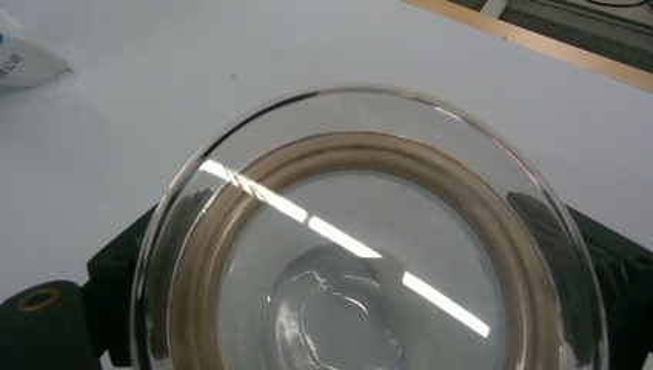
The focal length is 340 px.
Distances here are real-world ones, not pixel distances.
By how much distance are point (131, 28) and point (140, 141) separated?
0.106m

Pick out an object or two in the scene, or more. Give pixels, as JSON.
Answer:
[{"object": "tan sealing ring", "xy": [370, 255]}]

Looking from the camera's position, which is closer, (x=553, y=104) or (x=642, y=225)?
(x=642, y=225)

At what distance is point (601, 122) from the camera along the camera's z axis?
0.669ft

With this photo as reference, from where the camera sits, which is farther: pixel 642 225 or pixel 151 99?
pixel 151 99

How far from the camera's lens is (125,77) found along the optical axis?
22.3 centimetres

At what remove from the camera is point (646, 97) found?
0.212 meters

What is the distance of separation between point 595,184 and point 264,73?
0.209 m

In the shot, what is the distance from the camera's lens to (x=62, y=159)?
19.4cm

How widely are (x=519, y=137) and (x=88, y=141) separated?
259 millimetres

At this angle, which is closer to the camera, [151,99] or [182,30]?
[151,99]

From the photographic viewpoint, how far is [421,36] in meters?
0.241

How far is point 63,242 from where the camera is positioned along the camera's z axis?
171 millimetres

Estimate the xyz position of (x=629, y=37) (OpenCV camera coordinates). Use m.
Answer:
(1.073, -0.519, 1.180)

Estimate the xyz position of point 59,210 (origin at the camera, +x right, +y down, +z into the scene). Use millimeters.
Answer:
(-144, 14, 180)

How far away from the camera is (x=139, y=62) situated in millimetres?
230

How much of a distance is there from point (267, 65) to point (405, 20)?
0.110 m

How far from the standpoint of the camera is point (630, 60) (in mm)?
1130
